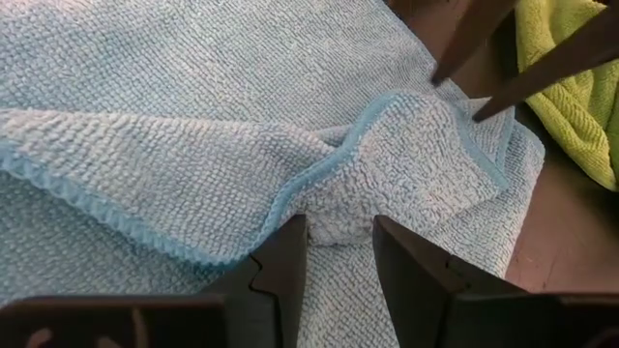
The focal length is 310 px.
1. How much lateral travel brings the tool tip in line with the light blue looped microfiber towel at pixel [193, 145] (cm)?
Probably 4.6 centimeters left.
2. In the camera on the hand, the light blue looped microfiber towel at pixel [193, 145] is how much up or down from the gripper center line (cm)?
You need 3.2 centimeters up.
